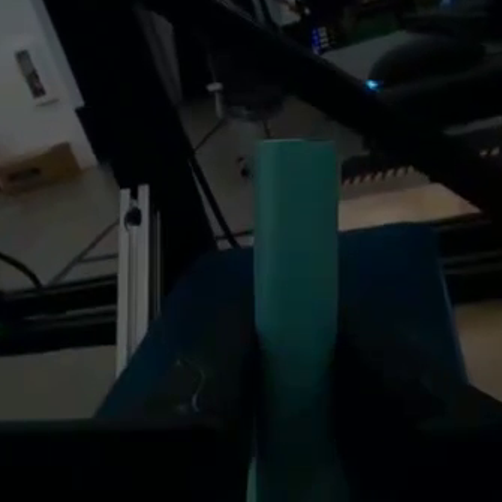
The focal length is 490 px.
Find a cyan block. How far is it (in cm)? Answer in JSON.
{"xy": [295, 262], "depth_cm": 8.5}
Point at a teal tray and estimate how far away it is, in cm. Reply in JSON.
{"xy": [405, 307], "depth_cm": 20.7}
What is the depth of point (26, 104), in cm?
448.3
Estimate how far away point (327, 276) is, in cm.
8.6
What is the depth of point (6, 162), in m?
4.516
